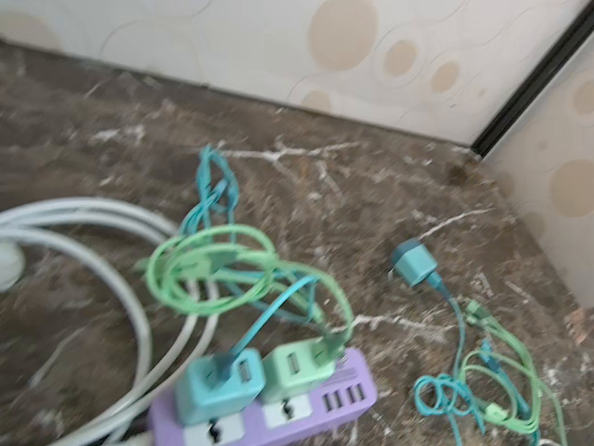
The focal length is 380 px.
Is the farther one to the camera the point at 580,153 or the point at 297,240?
the point at 580,153

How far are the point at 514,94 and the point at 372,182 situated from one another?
1.470 ft

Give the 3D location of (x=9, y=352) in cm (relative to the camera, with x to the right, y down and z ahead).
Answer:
(-16.8, 7.5, 27.2)

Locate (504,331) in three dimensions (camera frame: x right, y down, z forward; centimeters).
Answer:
(27.1, 13.1, 44.5)

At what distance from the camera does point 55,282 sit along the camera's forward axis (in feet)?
1.01

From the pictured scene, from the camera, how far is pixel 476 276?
50.3 centimetres

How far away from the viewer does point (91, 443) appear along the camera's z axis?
9.79 inches

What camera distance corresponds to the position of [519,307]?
499 millimetres

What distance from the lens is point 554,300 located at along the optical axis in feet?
1.81

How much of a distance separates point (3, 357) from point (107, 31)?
344 mm

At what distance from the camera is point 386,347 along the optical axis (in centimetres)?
36.9

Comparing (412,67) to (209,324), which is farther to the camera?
(412,67)

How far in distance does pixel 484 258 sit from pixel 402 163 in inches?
7.63

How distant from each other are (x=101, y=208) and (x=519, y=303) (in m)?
0.52

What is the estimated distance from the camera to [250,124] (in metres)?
0.51

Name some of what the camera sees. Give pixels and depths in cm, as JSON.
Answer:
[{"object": "purple power strip", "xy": [259, 433], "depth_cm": 25.3}, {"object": "loose teal plug", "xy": [413, 268], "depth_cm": 42.6}]

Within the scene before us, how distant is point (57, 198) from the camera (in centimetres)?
35.2

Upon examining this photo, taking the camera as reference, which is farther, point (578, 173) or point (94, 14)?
point (578, 173)
